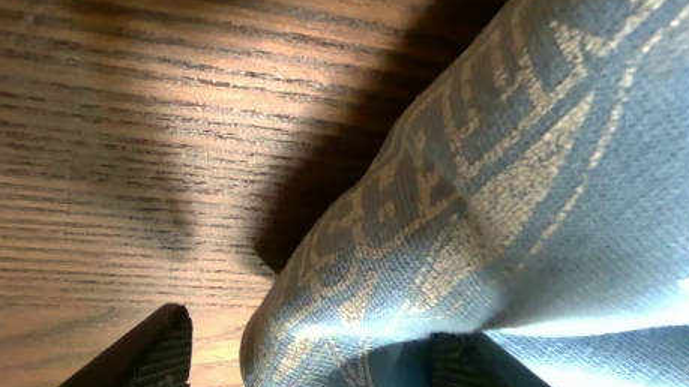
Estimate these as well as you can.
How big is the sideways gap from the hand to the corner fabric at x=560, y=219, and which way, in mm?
Right by 37 mm
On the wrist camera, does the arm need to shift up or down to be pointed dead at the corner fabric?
Up
